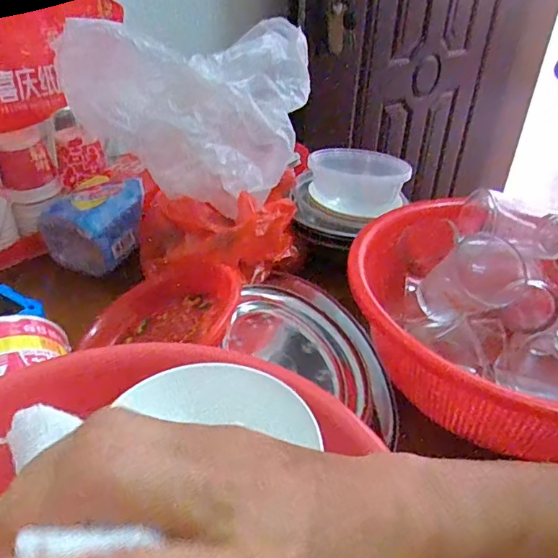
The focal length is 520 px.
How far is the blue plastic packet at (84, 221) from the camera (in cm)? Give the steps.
Endpoints: (38, 223), (139, 223)
True span: about 11.5 cm
Apparent span = 139 - 38 = 101 px
Distance = focal length * true span / apparent span = 520 * 11.5 / 101 = 59.2 cm
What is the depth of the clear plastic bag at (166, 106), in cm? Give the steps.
Endpoints: (58, 82), (310, 82)
True span: about 28.1 cm
Apparent span = 310 - 58 = 252 px
Distance = focal length * true span / apparent span = 520 * 28.1 / 252 = 58.0 cm
